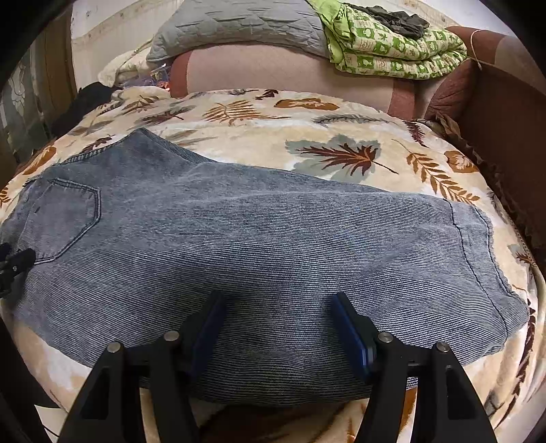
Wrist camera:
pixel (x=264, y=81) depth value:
48 centimeters
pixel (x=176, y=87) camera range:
50 centimeters
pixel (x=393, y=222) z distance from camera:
15 centimeters
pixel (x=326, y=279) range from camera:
12 centimeters
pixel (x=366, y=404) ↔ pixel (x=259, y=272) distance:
10 centimeters
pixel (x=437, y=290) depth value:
11 centimeters
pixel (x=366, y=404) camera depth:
9 centimeters
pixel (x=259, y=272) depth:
12 centimeters
